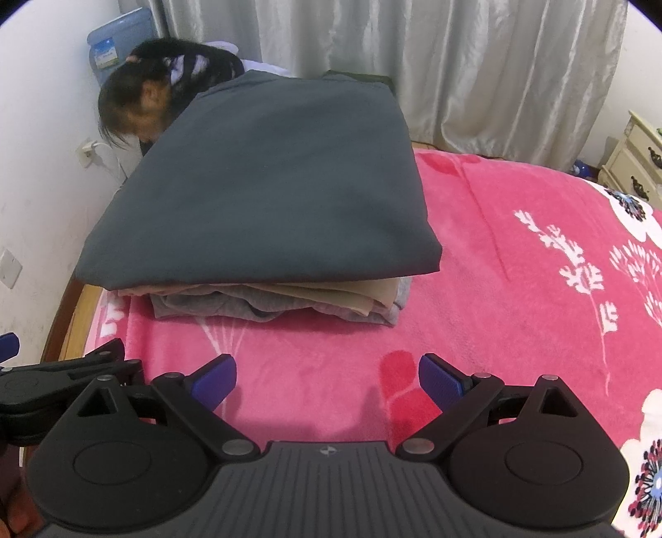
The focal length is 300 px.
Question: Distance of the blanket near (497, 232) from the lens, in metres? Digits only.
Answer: 0.293

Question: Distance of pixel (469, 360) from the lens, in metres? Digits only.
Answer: 0.223

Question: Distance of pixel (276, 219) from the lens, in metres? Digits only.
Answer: 0.179

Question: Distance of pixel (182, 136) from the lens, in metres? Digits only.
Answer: 0.228

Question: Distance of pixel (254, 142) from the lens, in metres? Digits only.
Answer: 0.214

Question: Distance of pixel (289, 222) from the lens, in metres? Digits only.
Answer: 0.176

